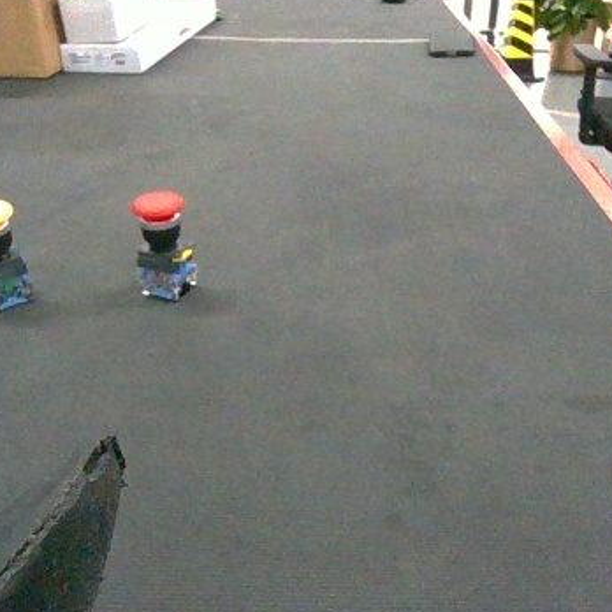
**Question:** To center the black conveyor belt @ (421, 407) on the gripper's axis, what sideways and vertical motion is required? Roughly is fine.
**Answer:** right 0.04 m, down 0.21 m

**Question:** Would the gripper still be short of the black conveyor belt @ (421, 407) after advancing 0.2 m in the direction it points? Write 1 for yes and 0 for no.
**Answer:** 1

